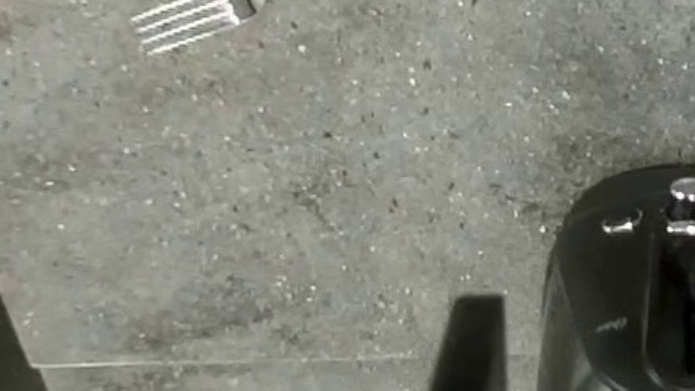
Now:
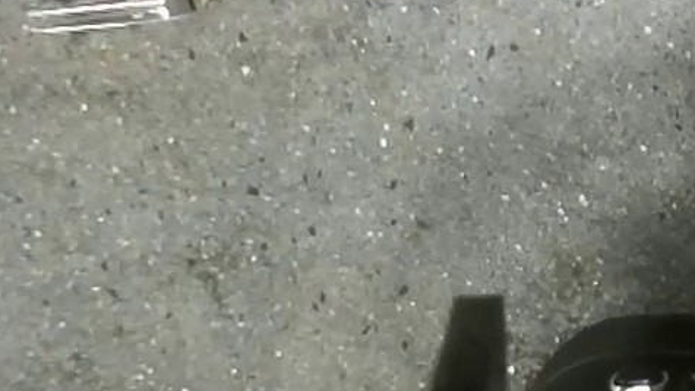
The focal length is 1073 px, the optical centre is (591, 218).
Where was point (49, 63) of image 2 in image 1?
[162, 71]
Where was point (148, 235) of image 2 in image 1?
[260, 180]
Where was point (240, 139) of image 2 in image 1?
[310, 99]
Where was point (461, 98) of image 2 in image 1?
[460, 38]
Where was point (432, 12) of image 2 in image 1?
out of view
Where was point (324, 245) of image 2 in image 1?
[387, 164]
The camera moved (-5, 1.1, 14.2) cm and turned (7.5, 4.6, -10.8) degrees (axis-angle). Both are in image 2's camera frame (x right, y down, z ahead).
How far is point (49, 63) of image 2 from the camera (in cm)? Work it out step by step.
Match in image 1: (162, 71)
Lens distortion: small
Corrected for the turn = (162, 71) rotated by (-7.5, -4.6, 10.8) degrees = (89, 122)
Disparity in y = 122 - 63 = 59 px
Pixels from centre = 122 - 218 = -96 px
Depth = (focal length · move down - pixels from centre · move ahead) / disparity = (1073 · 1.1 - (-96) · 14.2) / 59 = (1180.3 - (-1363.2)) / 59 = 2543.5 / 59 = 43.1 cm
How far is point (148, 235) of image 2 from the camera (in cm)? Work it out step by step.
Match in image 1: (260, 180)
Lens distortion: small
Corrected for the turn = (260, 180) rotated by (-7.5, -4.6, 10.8) degrees = (164, 249)
Disparity in x = 164 - 148 = 16 px
Pixels from centre = 164 - 591 = -427 px
Depth = (focal length · move right - pixels from centre · move ahead) / disparity = (1073 · (-5) - (-427) · 14.2) / 16 = (-5365 - (-6063.4)) / 16 = 698.4 / 16 = 43.6 cm
